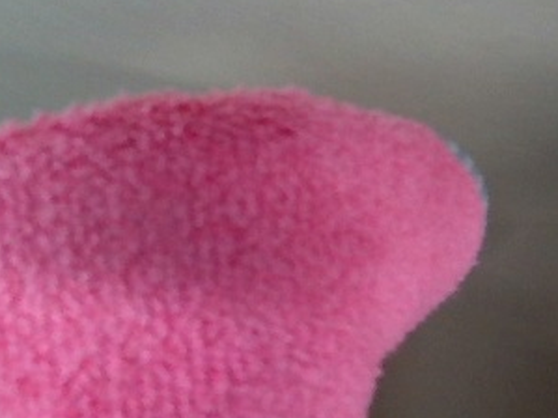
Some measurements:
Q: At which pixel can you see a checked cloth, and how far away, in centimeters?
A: I can't find the checked cloth in this picture.
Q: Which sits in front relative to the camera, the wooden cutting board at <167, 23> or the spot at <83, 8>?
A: I can't find the wooden cutting board in this picture.
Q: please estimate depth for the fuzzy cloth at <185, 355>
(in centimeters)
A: The fuzzy cloth at <185, 355> is at a depth of 9.1 cm.
